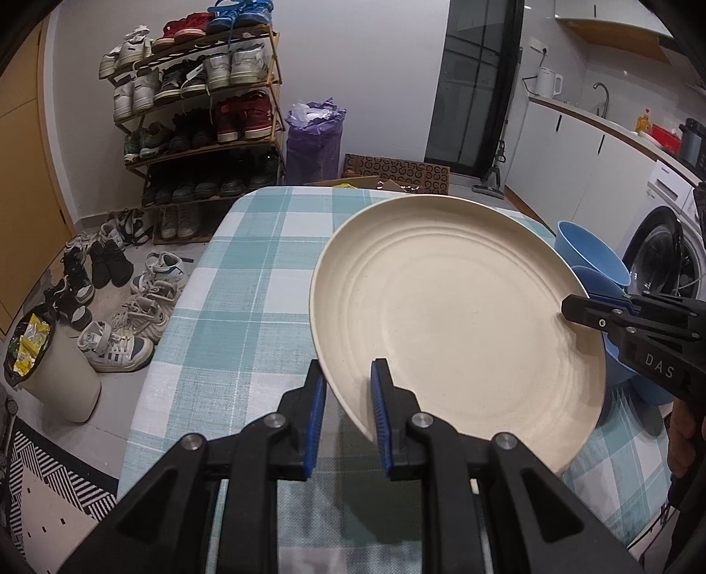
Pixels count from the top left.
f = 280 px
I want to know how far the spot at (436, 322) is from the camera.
15.5 cm
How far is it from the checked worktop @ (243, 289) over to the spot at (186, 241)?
102.8 cm
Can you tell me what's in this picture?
Black gripper jaws are around a cream plate above a table with a checked cloth, with blue bowls to the right, shoes on a rack and on the floor to the left, and a kitchen counter and washing machine behind.
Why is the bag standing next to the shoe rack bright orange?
The bag beside the shoe rack is purple, not orange.
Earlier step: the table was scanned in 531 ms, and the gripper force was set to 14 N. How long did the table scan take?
531 ms
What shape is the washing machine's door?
Round
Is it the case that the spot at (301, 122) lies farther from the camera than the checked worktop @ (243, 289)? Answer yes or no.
Yes
